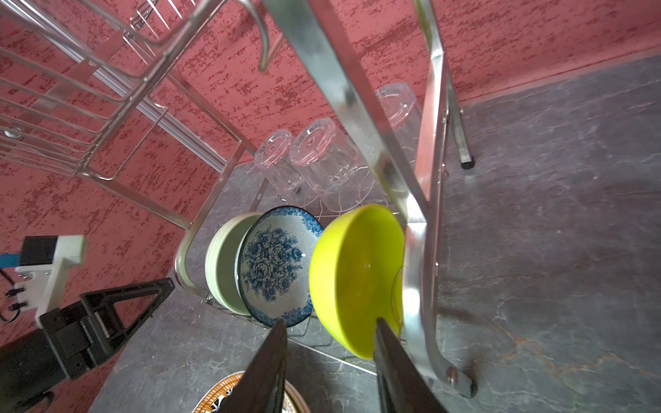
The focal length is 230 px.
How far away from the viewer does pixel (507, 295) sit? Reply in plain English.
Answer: 215 millimetres, roughly.
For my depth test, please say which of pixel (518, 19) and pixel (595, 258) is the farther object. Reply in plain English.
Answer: Probably pixel (518, 19).
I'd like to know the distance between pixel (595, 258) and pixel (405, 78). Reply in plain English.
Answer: It's about 316 millimetres.
